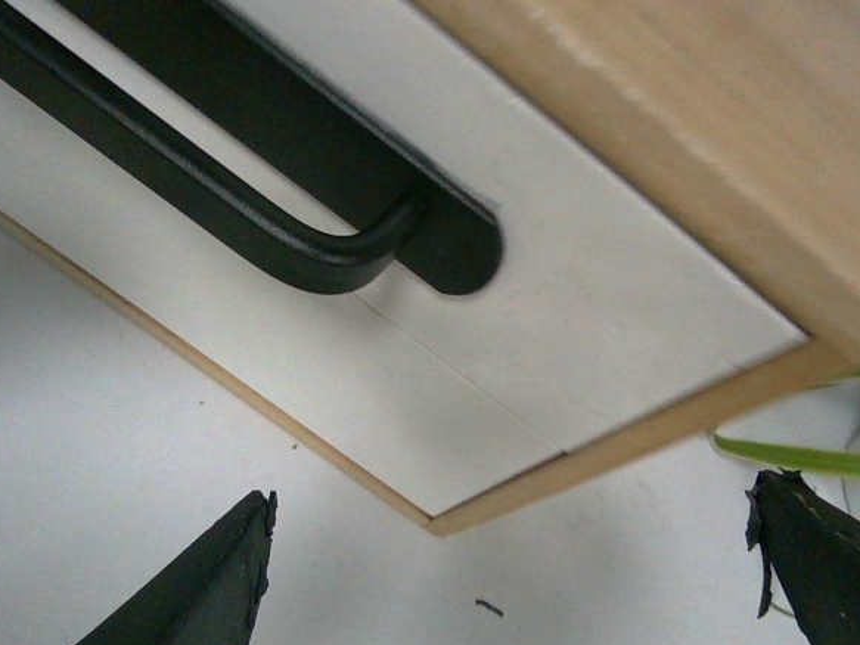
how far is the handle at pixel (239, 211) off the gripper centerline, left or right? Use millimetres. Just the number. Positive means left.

46

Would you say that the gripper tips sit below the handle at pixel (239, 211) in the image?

yes

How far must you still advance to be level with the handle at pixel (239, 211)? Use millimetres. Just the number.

34

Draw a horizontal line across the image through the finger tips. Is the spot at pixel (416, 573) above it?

no

